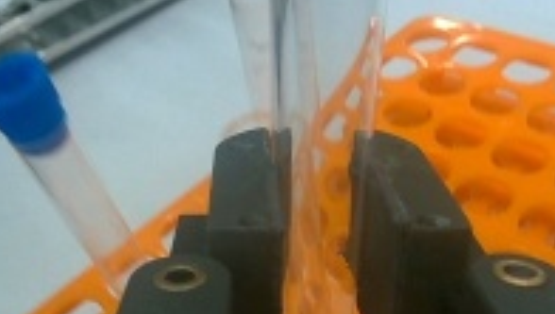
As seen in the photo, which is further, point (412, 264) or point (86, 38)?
point (86, 38)

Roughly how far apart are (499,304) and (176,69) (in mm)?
333

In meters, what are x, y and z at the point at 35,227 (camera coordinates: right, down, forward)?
(-0.116, 0.034, 0.292)

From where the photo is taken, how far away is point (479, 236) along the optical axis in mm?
182

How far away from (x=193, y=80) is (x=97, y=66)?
0.07m

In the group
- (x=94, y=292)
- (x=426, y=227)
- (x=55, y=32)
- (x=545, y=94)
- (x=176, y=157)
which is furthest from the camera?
(x=55, y=32)

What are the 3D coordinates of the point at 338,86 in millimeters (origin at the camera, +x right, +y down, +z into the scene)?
(8, -9, 77)

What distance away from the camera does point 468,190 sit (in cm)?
20.0

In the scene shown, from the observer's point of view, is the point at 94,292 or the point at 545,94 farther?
the point at 545,94

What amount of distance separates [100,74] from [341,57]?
0.34 metres

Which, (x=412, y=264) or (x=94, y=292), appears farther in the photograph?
(x=94, y=292)

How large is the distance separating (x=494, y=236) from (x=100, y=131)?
23.3 cm

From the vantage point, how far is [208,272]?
0.237 ft

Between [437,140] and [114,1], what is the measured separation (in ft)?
0.90

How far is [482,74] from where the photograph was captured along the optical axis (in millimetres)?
240

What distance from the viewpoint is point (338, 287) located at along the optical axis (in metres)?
0.09

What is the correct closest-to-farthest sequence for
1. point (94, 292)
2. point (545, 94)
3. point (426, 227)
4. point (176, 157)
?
1. point (426, 227)
2. point (94, 292)
3. point (545, 94)
4. point (176, 157)

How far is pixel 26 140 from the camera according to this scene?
13.7 centimetres

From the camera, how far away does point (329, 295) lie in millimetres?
89

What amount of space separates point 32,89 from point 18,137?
0.039 feet

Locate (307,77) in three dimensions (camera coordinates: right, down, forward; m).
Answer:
(0.004, -0.010, 0.077)

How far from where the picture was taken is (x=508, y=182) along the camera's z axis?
196mm

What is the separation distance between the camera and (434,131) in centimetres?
22.0
